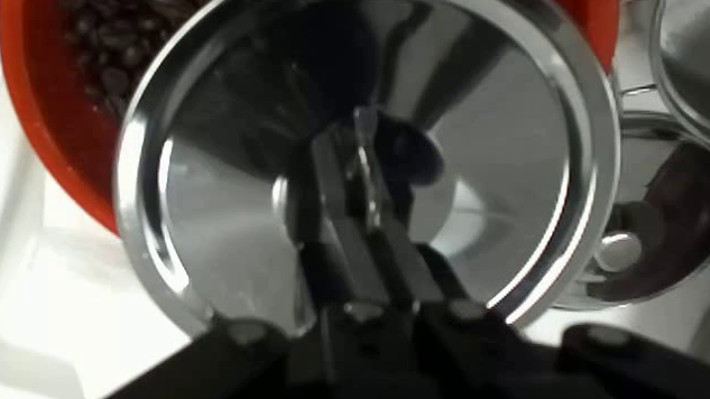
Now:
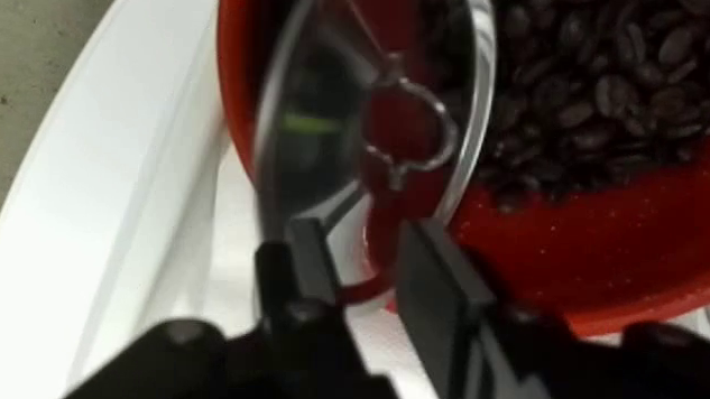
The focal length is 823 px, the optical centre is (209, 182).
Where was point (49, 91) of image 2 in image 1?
out of view
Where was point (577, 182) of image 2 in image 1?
hidden
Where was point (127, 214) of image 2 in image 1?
out of view
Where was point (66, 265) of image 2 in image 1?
out of view
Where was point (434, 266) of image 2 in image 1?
on the gripper
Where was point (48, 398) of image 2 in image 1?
out of view
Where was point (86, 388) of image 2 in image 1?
on the gripper
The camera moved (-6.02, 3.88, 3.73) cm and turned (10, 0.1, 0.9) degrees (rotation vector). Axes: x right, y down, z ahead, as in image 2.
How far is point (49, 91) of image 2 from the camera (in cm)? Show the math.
In image 1: out of view, so can't triangulate
Estimated depth ≈ 107.4 cm
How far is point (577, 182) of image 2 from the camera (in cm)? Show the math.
In image 1: hidden, so can't triangulate
Estimated depth ≈ 23.4 cm
